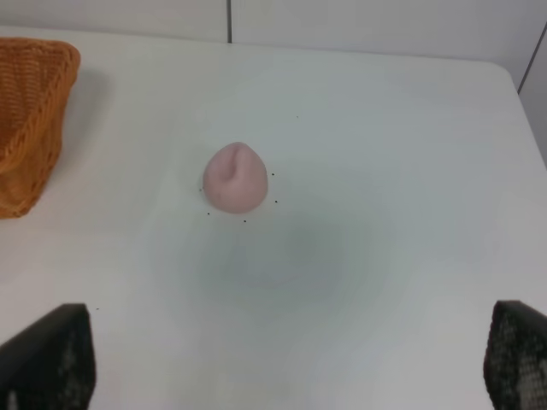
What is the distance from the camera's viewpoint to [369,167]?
0.544 metres

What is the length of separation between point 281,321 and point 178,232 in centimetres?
13.1

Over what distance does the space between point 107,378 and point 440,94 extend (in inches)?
19.12

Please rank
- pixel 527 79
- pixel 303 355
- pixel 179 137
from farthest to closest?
pixel 527 79 > pixel 179 137 > pixel 303 355

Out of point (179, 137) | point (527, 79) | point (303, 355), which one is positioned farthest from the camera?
point (527, 79)

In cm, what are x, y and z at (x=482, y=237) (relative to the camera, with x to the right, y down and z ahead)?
(19.2, 2.9, 48.7)

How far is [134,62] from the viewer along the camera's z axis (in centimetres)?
66.5

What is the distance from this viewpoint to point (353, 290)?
1.454 ft

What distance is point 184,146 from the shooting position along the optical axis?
1.824 feet

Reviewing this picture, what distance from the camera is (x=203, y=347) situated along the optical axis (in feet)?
1.329

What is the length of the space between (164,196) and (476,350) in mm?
309

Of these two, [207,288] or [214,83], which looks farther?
[214,83]

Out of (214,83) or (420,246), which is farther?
(214,83)

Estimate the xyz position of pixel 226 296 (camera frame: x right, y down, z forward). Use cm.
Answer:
(-4.1, 7.6, 43.6)

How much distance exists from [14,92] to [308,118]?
31.9cm

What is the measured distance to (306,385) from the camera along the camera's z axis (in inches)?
15.22

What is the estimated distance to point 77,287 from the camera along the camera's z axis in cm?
43.9

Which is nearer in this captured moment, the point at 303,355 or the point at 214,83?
the point at 303,355

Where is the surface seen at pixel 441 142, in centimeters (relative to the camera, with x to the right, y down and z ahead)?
(18.3, -7.0, 57.5)

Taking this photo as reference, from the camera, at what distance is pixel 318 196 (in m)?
0.514

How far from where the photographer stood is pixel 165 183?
0.520 metres

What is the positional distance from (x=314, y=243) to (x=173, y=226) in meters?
0.132

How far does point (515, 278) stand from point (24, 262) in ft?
1.399
